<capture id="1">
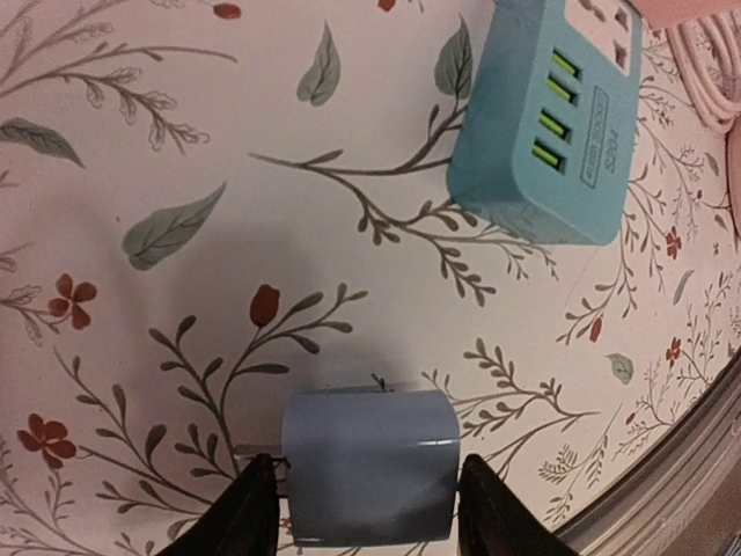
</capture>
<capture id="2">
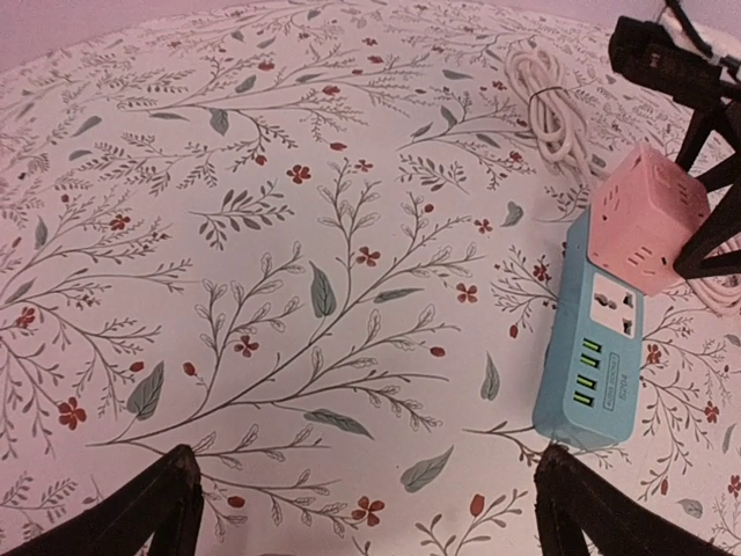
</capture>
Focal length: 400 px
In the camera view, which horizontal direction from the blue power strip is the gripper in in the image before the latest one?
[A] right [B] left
B
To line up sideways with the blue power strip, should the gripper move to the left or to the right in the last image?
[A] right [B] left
A
